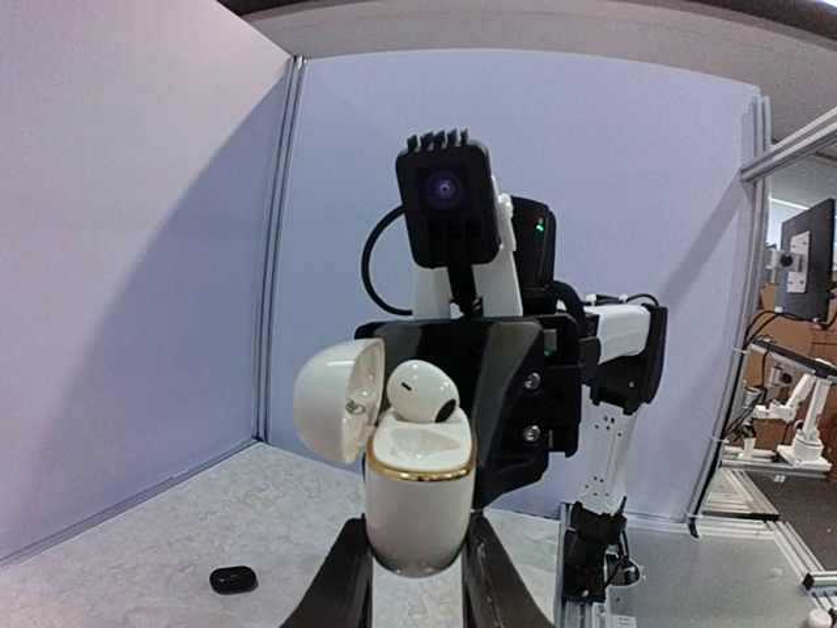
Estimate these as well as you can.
To grasp the white round-headed earbud seen at (423, 393), the gripper must open about 16 millimeters.
Looking through the camera, the white round-headed earbud seen at (423, 393) is about 96 millimeters away.
distance from the lid seen at (338, 389) to the white round-headed earbud seen at (423, 393) is roughly 20 millimeters
